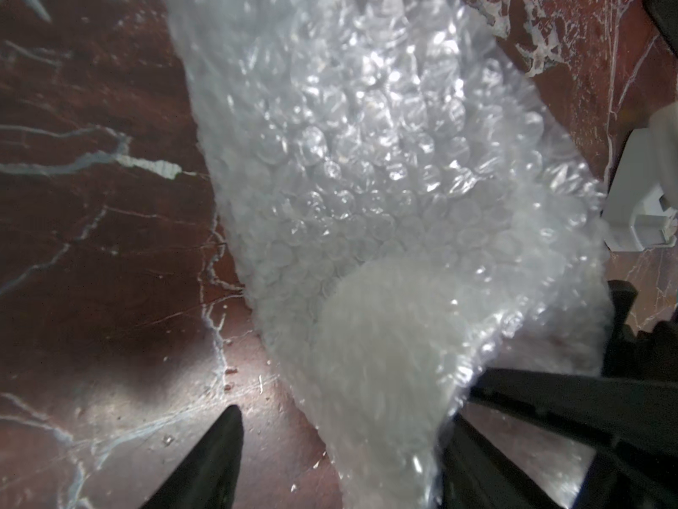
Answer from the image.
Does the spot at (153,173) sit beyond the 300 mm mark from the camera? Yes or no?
No
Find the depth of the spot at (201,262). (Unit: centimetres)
It's about 11.9 cm away.
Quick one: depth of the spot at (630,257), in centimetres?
35.0 cm, roughly.
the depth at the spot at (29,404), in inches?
About 3.8 in from the camera.
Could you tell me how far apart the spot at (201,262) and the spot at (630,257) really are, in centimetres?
About 46.6 cm apart.
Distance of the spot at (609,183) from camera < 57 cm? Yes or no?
Yes
